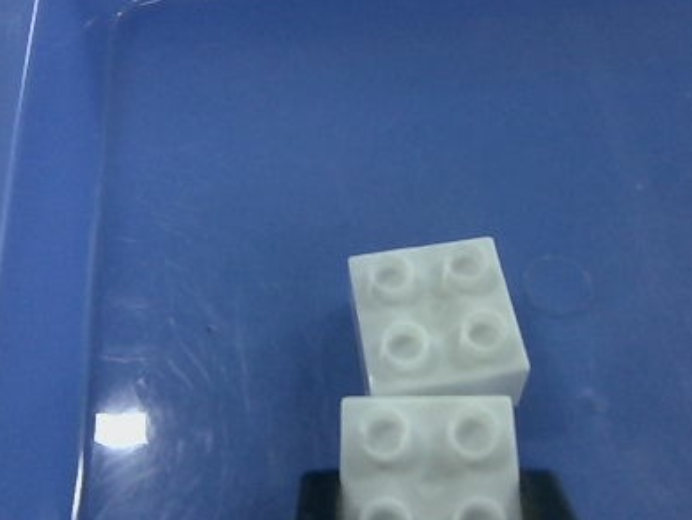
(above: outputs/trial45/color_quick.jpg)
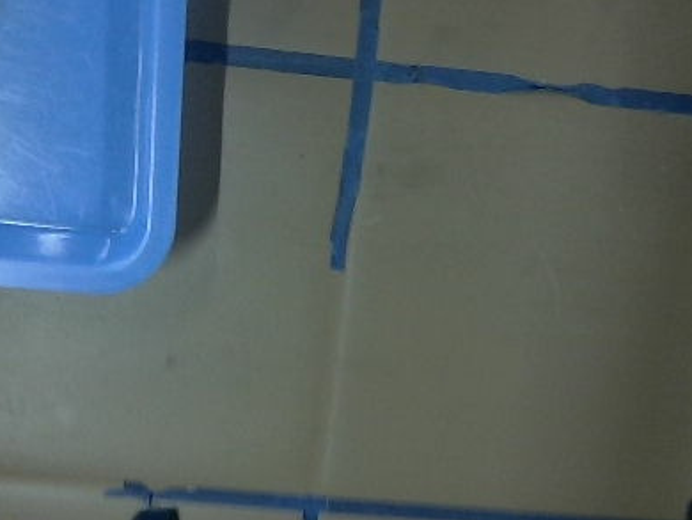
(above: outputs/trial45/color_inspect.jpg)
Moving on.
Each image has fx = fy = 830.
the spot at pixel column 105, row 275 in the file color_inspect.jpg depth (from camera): 15.5 inches
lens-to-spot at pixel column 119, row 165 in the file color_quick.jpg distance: 8.6 inches
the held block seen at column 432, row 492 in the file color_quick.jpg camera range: 5.7 inches
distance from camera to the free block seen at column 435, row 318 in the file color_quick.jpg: 6.6 inches
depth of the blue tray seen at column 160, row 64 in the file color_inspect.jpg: 14.4 inches
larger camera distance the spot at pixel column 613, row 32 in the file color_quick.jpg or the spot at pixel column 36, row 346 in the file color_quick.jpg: the spot at pixel column 613, row 32 in the file color_quick.jpg
